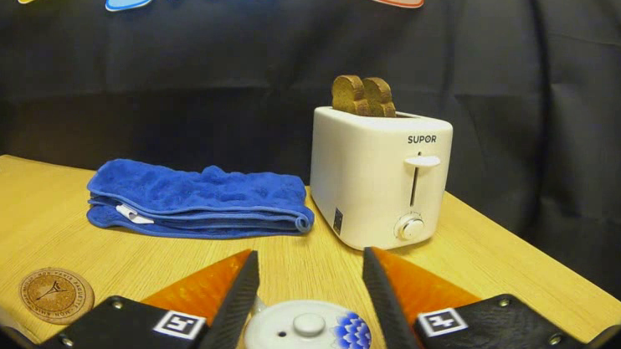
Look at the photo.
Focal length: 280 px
Input: How much distance separates the camera from the surface at 490,301? Reply in plain English.
Output: Roughly 7.4cm.
Input: What depth does the camera see the surface at 479,74 at? Reply in plain English.
Output: Roughly 45.6cm.
Input: So how far away from us is the surface at 457,314 in this picture? Reply in plain English.
Output: About 7.2cm.
Input: Is the distance from the camera to the surface at 143,115 smaller than the distance from the camera to the surface at 358,166?
Output: No
Input: Of the surface at 289,115 and the surface at 200,248, which lies nearer to the camera? Reply in plain English.
Output: That would be the surface at 200,248.
Input: What's the spatial distance between the surface at 289,115 and the surface at 490,301? Reply in plain English.
Output: Roughly 42.1cm.
Input: How distant is the surface at 200,248 from the surface at 457,314? Reply in plain English.
Output: ~25.9cm
Input: How far would I have to move to get from the surface at 479,74 to the surface at 143,115 in a straight line? Reply in plain English.
Output: Looks like 65.3cm.
